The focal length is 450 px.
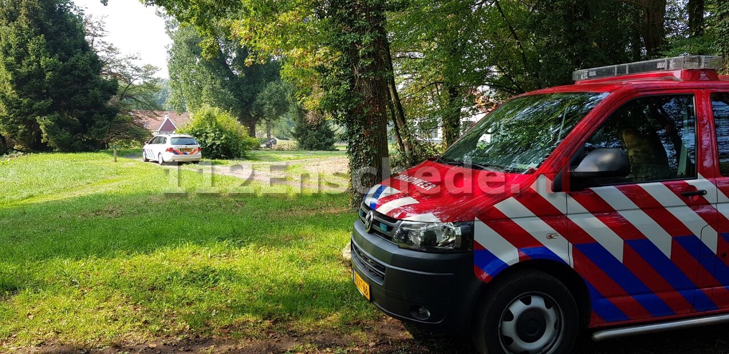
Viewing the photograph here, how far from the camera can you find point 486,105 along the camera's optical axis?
36.6 ft

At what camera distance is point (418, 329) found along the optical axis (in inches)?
161

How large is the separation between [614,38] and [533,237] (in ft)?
31.1

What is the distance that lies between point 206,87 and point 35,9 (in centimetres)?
1699

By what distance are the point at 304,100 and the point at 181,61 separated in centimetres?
3385

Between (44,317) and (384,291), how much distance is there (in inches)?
133

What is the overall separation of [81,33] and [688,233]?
3962 cm

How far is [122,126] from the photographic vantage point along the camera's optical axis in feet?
116

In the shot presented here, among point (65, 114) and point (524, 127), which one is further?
point (65, 114)

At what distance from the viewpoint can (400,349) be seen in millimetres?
3744

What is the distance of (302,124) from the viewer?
4519 centimetres

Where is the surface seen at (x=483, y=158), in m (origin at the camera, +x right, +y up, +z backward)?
(1.01, 0.16, -3.82)

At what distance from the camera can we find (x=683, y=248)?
3.27 metres

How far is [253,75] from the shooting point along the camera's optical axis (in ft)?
163

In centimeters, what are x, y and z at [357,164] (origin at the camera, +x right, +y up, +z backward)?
(-12, 24, -829)

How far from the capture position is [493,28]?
406 inches

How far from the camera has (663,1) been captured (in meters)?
11.0

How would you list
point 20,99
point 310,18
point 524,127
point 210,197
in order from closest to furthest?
point 524,127
point 210,197
point 310,18
point 20,99

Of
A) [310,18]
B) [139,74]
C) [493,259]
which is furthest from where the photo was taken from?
[139,74]

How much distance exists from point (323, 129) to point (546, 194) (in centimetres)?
4179

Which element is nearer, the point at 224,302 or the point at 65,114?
the point at 224,302

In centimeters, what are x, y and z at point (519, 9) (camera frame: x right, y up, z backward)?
(373, 402, -1082)

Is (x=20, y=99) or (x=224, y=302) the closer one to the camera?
(x=224, y=302)
